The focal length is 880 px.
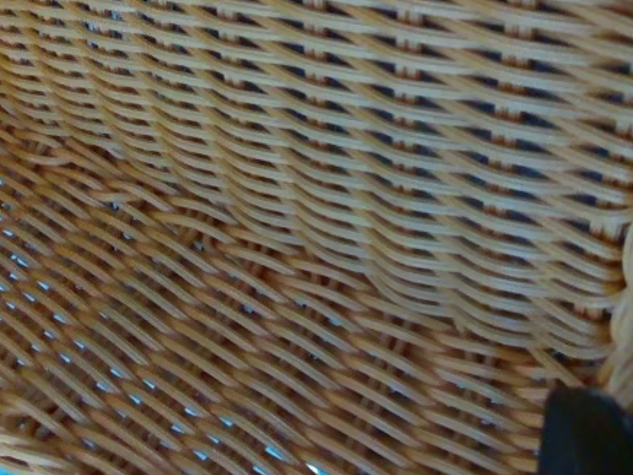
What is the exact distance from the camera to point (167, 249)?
11.17 inches

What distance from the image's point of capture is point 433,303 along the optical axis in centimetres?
25.1

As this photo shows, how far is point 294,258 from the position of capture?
0.887 ft

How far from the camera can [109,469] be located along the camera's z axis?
21.6 cm

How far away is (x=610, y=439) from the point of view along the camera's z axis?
0.358 feet

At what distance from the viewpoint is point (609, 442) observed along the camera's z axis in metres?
0.108

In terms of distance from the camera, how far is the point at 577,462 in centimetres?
10.5

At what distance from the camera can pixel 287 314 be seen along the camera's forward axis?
0.853ft
